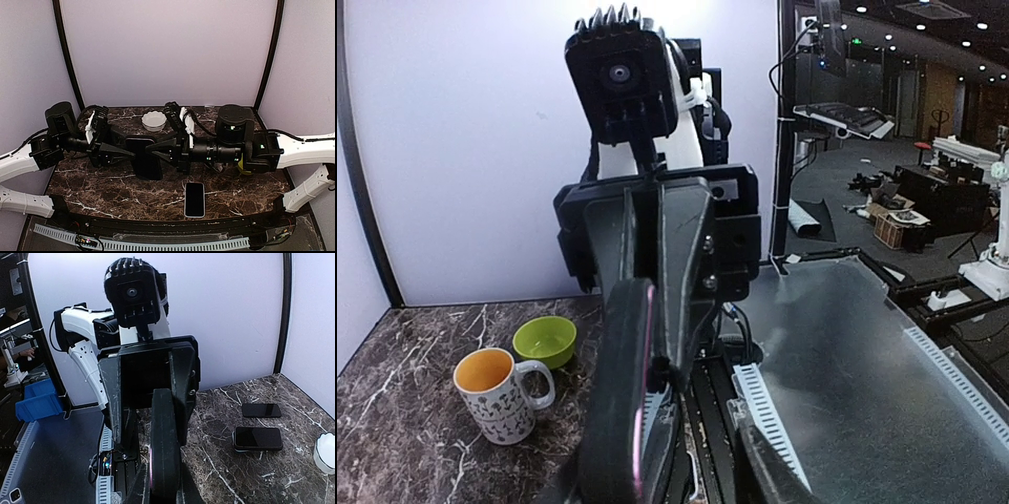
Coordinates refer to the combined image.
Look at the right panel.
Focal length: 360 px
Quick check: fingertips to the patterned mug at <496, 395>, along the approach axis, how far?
21.9 cm
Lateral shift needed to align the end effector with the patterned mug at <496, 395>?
left 21.0 cm
